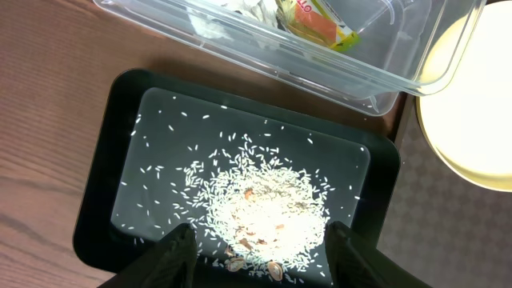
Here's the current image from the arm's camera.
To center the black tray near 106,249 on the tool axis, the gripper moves 15 centimeters to the left and 14 centimeters down.
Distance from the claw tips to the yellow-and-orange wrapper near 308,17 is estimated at 23 centimeters.
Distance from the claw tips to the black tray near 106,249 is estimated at 24 centimeters.
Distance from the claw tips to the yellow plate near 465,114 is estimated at 29 centimeters.
